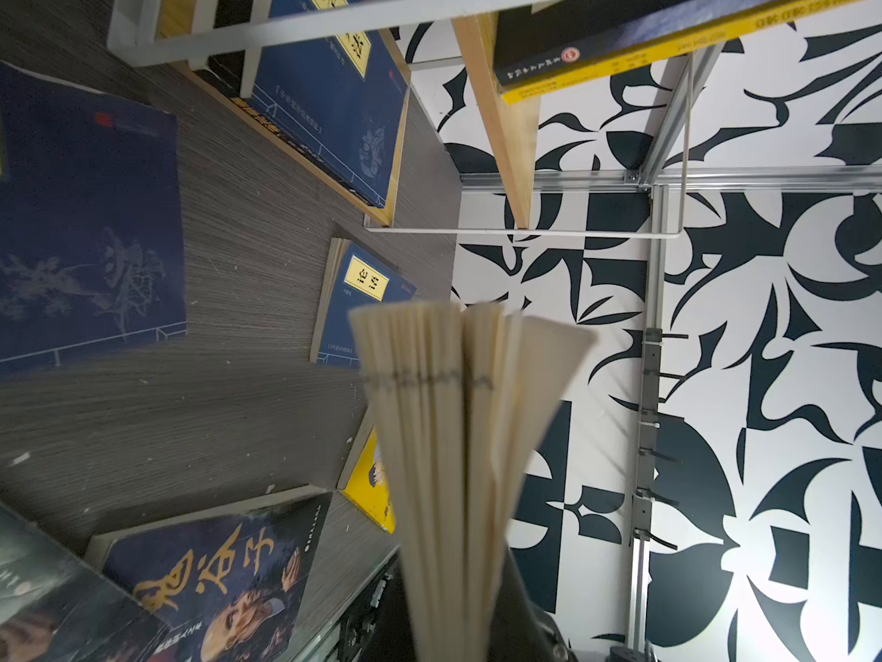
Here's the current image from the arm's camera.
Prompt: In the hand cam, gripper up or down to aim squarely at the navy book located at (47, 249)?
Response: up

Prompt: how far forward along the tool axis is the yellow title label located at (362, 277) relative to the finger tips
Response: 359 millimetres

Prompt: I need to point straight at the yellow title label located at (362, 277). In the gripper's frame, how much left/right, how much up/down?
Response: left: 102 millimetres, then down: 72 millimetres

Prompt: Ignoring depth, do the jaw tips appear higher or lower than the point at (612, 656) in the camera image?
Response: higher

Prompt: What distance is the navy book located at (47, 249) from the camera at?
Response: 179 millimetres

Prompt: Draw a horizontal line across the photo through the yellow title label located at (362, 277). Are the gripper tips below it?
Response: yes

